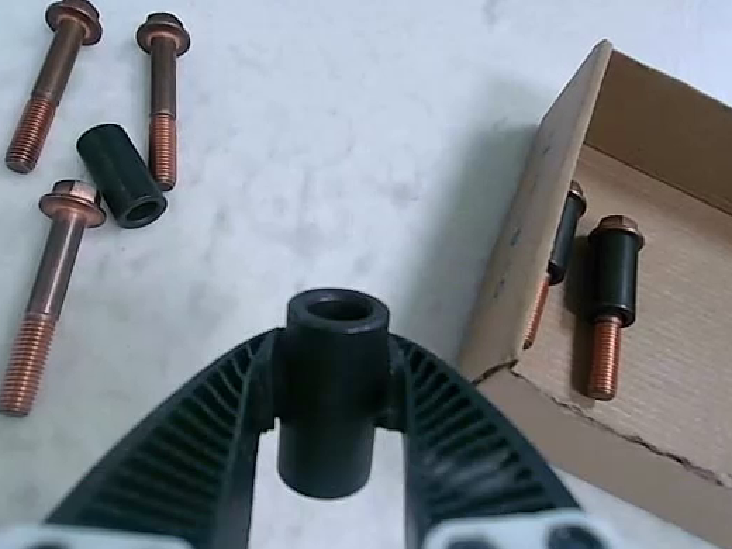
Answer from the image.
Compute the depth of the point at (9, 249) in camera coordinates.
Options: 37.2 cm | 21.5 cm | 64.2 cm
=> 21.5 cm
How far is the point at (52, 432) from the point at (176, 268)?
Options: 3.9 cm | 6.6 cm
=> 6.6 cm
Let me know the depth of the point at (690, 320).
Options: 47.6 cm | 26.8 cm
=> 26.8 cm
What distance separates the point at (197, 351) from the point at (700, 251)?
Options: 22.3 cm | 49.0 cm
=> 22.3 cm
